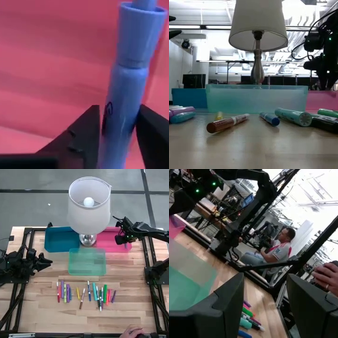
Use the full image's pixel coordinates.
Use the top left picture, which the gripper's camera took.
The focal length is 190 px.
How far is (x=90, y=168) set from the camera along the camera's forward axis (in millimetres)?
74

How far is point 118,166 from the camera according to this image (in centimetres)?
10.3

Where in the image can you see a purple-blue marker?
(132,55)

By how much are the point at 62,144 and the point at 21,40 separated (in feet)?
0.449

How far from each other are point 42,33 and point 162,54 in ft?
0.363

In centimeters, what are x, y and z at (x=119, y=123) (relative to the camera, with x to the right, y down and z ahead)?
(1.7, 1.9, 9.3)

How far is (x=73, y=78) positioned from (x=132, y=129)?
0.096m

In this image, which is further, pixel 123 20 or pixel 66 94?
pixel 66 94

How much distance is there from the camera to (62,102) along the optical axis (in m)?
0.185

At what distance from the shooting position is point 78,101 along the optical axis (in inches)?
7.24

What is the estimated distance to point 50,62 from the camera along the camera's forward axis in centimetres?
18.1

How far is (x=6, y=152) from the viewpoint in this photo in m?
0.193

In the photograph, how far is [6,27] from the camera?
177 millimetres

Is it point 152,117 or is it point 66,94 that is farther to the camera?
point 66,94

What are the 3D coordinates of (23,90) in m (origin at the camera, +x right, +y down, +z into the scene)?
(-0.057, 0.006, 0.186)

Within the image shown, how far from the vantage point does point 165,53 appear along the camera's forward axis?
0.171 metres
